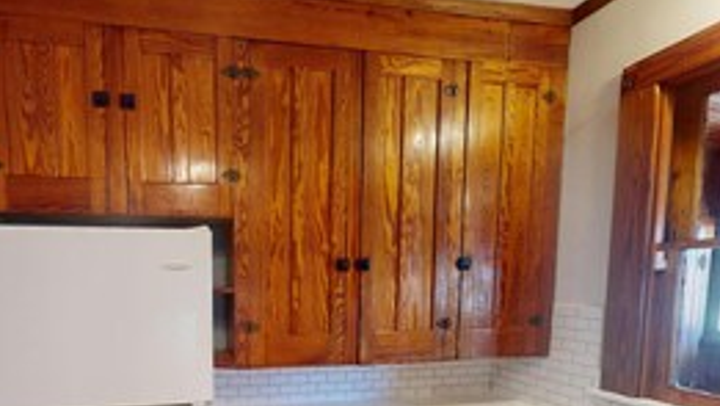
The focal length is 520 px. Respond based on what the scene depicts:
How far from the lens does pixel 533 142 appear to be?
7.53 feet

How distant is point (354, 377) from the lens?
86.9 inches

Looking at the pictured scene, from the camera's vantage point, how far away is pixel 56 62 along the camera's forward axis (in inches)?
60.7

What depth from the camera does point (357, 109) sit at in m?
1.98

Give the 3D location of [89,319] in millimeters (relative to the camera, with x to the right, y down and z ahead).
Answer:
(-673, 281, 1126)

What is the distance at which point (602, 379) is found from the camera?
203cm

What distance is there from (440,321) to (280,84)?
1049 millimetres

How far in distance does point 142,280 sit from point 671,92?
5.79 ft

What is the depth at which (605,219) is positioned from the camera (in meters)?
2.15

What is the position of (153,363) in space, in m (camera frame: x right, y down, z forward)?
(-0.54, 0.41, 1.19)

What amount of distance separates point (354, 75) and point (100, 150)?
3.01 ft

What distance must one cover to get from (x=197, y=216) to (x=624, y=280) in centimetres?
146

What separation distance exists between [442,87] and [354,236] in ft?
2.10

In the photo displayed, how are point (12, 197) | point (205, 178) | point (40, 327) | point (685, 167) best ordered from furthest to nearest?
point (685, 167) > point (205, 178) > point (12, 197) > point (40, 327)

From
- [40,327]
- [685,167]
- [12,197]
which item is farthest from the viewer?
[685,167]

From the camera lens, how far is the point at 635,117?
2053 mm

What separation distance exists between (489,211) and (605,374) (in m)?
0.71

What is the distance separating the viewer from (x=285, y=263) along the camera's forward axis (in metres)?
1.80

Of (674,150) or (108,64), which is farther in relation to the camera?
(674,150)

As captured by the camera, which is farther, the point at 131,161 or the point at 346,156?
the point at 346,156

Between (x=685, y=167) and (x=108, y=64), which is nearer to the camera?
(x=108, y=64)

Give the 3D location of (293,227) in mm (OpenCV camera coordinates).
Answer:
(-264, 102, 1830)

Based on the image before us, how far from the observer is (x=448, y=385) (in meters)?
2.40
